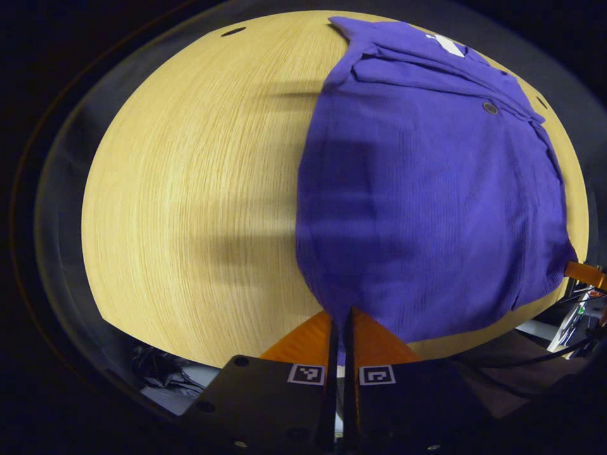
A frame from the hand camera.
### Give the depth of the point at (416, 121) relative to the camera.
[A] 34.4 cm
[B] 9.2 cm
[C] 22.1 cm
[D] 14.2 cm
D

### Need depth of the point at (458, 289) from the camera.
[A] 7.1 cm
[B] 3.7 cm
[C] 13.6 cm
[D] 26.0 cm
C

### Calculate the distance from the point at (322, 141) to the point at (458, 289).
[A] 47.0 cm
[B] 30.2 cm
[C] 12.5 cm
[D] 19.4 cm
D

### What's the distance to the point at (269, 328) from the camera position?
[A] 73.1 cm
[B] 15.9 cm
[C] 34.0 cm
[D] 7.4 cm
B

